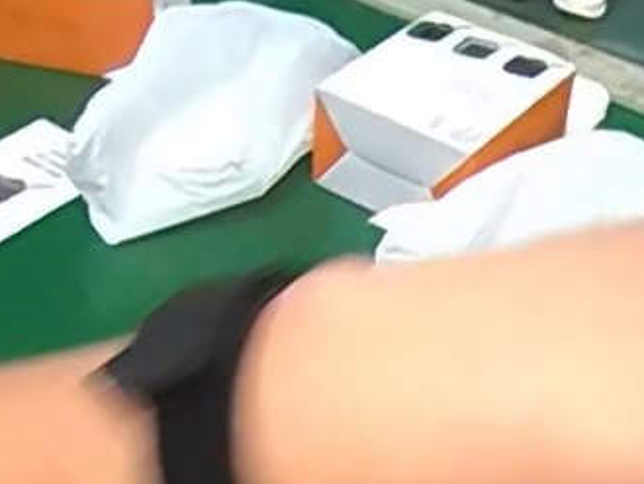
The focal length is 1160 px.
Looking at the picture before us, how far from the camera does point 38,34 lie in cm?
72.8

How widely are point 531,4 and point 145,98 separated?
13.14 inches

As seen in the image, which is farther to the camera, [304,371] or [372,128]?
[372,128]

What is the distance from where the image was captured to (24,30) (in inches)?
28.57

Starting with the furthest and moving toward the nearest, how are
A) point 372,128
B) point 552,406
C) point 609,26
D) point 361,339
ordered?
point 609,26 > point 372,128 > point 361,339 > point 552,406

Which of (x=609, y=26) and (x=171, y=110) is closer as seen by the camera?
(x=171, y=110)

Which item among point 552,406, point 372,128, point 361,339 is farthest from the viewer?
point 372,128

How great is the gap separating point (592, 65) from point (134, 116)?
0.312 meters

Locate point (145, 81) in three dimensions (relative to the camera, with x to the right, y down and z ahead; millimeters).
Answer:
(-91, -84, 618)

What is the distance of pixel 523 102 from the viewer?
61.5 centimetres

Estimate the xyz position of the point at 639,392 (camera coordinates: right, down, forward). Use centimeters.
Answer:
(5.2, 2.5, 18.5)

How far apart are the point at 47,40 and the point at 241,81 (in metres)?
0.156

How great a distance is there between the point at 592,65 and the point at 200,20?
0.848 feet

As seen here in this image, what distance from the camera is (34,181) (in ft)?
2.184

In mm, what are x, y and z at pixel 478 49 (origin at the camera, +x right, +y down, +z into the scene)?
(87, -107, 640)

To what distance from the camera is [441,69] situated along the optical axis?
0.629 meters

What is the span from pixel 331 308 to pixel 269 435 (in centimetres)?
2.6

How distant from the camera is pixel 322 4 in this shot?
35.77 inches

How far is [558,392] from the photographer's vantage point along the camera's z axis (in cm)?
18.9

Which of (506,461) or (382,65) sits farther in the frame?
(382,65)

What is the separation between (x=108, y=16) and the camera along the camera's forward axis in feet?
2.347

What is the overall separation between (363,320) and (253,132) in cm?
43.5

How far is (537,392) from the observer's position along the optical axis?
7.49 inches
